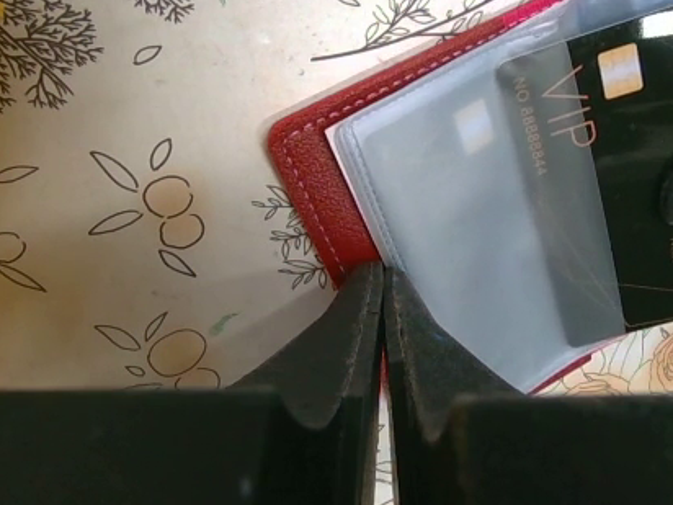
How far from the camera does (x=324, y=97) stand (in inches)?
5.25

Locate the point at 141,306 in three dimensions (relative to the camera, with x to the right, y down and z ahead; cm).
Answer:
(-4.1, 1.1, 14.1)

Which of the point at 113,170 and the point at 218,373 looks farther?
the point at 218,373

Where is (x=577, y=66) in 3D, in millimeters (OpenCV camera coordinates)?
(55, -42, 139)

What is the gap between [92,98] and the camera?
121mm

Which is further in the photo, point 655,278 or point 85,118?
point 655,278

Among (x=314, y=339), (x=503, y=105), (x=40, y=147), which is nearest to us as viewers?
(x=314, y=339)

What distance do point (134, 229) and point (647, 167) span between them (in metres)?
0.12

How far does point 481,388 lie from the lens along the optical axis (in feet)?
0.27

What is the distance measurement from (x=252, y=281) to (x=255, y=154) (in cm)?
2.9

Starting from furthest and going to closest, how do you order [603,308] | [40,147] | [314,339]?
[603,308] → [40,147] → [314,339]

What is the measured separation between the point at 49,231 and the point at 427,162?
0.08m

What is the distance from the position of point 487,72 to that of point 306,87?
0.135 ft

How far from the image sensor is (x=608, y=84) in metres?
0.14

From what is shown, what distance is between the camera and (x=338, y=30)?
0.13m

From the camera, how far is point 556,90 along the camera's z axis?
0.465 ft

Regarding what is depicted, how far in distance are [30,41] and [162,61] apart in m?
0.02

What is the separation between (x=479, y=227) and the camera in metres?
0.15

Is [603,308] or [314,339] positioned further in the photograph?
[603,308]

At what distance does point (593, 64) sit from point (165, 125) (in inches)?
3.70

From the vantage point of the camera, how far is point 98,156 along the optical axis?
0.13 meters

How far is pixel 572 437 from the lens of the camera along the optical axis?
0.03 m

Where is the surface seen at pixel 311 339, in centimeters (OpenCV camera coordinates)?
(-0.4, 1.3, 10.0)
